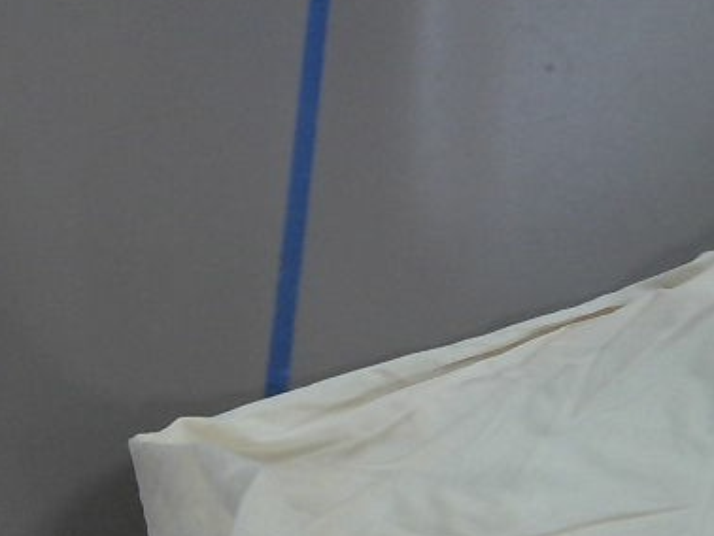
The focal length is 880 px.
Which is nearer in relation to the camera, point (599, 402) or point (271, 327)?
point (271, 327)

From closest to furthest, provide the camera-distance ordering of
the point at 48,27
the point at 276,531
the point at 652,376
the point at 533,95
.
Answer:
1. the point at 276,531
2. the point at 48,27
3. the point at 652,376
4. the point at 533,95

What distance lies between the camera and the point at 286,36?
16.51 inches

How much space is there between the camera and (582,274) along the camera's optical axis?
424 millimetres

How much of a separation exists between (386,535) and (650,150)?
232 millimetres

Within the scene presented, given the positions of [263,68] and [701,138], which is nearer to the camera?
[263,68]

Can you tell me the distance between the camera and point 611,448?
15.83 inches

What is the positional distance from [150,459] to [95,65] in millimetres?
188

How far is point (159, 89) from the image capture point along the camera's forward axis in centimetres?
39.7

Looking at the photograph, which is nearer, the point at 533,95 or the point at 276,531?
the point at 276,531

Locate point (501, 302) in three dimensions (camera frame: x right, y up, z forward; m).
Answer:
(0.066, -0.016, 0.410)

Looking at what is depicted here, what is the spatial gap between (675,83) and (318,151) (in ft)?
0.629

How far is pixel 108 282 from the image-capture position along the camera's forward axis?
36.8 centimetres

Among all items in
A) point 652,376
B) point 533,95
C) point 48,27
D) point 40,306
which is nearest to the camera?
point 40,306

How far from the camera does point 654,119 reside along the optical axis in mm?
457

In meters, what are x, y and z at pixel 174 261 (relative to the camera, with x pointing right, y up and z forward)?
(-0.079, 0.003, 0.378)

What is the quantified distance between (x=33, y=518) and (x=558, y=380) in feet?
0.772

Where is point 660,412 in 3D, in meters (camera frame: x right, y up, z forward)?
(0.140, -0.067, 0.414)

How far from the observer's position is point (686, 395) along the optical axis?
41.9cm

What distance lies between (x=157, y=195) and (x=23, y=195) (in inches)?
2.22

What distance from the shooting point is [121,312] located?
14.40 inches

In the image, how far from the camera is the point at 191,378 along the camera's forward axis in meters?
0.365

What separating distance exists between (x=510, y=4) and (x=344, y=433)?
23.2 cm
